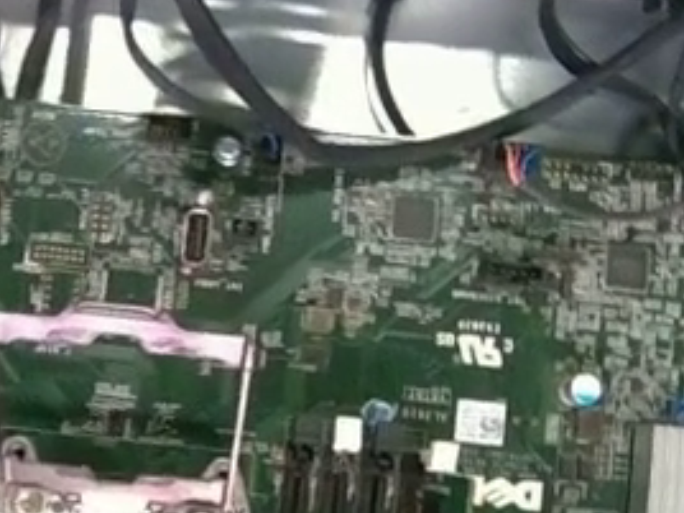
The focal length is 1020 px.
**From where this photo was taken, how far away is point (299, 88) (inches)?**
The depth is 12 inches.

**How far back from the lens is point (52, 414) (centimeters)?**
I'd estimate 26 centimeters.

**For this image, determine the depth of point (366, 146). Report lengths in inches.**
Somewhere near 11 inches.

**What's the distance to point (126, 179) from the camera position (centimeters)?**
27 centimeters from the camera.

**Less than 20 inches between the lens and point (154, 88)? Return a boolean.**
true

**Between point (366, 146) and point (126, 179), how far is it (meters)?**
Best guess: 0.06 meters.

